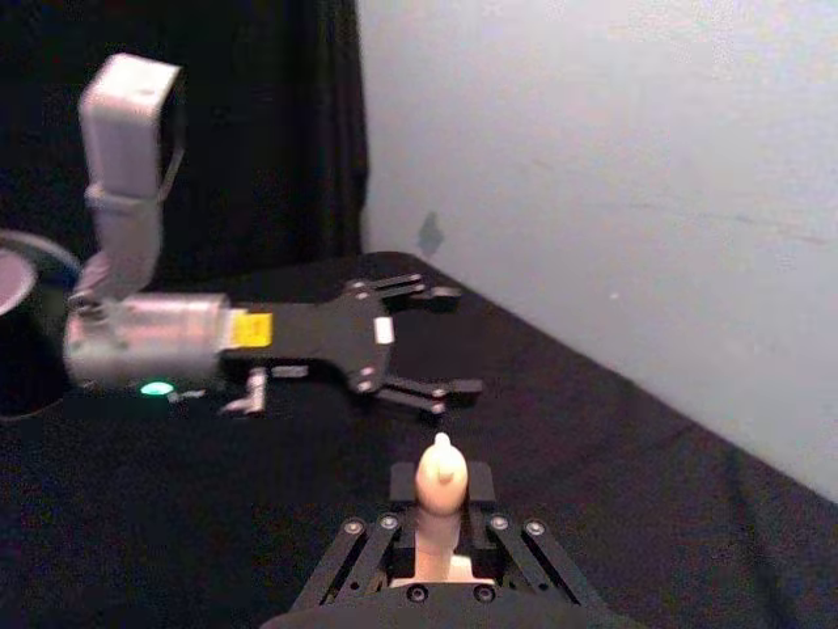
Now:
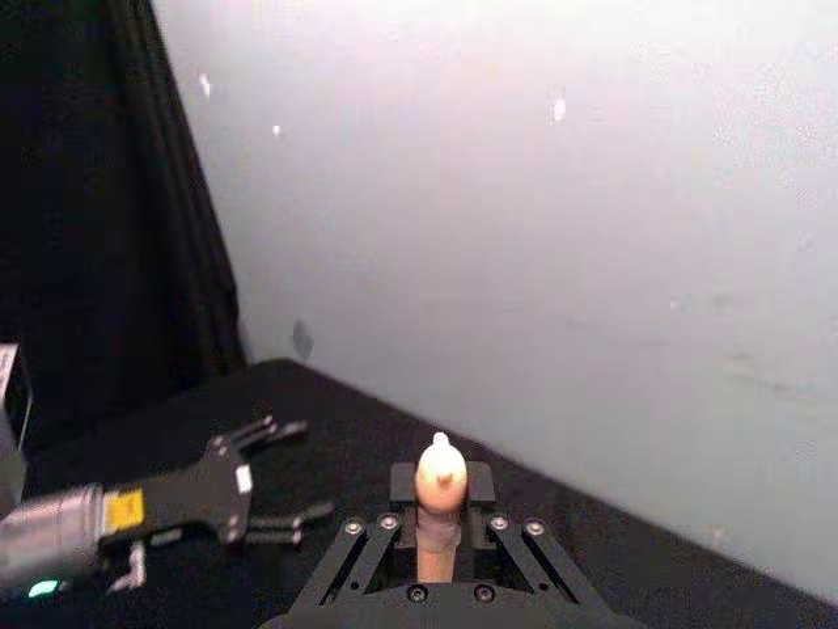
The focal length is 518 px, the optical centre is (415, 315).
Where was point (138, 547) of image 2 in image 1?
[259, 372]
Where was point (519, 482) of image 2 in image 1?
[672, 431]
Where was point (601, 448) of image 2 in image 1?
[802, 415]
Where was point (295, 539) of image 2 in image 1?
[435, 409]
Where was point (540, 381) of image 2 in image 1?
[735, 318]
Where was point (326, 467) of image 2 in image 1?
[444, 364]
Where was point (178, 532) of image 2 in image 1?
[304, 368]
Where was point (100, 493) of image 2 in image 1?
[227, 305]
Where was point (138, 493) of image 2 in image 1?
[266, 316]
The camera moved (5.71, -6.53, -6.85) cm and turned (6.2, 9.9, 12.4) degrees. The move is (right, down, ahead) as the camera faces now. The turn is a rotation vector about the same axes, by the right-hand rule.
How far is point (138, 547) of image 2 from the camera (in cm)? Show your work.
Same point in image 1: (259, 372)
Lens distortion: small
With the camera's turn undone = (259, 372) rotated by (-6.2, -9.9, -12.4) degrees = (175, 481)
Disparity in y = 481 - 547 = -66 px
Pixels from centre = 481 - 315 = 166 px
Depth = (focal length × move down - pixels from centre × move ahead) / disparity = (518 × (-6.53) - 166 × (-6.85)) / (-66) = (-3382.54 - (-1137.1)) / (-66) = -2245.44 / (-66) = 34.0 cm
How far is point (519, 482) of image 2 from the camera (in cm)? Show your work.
Same point in image 1: (672, 431)
Lens distortion: small
With the camera's turn undone = (672, 431) rotated by (-6.2, -9.9, -12.4) degrees = (597, 434)
Disparity in x = 597 - 519 = 78 px
Pixels from centre = 597 - 415 = 182 px
Depth = (focal length × move right - pixels from centre × move ahead) / disparity = (518 × 5.71 - 182 × (-6.85)) / 78 = (2957.78 - (-1246.7)) / 78 = 4204.48 / 78 = 53.9 cm
